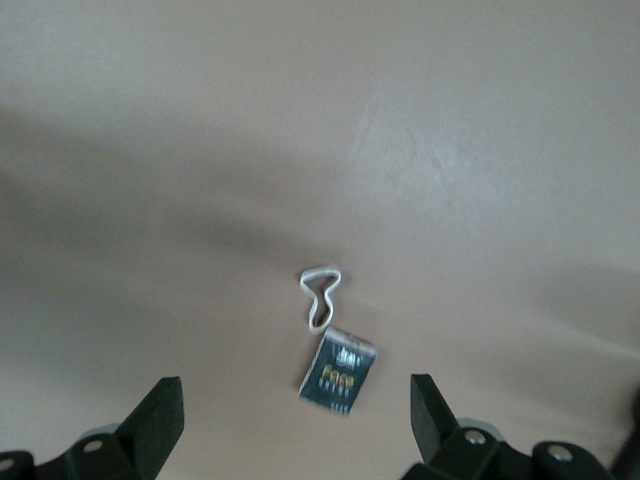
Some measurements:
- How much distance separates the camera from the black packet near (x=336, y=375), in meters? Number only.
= 0.376
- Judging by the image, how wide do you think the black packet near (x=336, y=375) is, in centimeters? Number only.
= 5.4
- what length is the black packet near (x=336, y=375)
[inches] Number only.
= 3.1
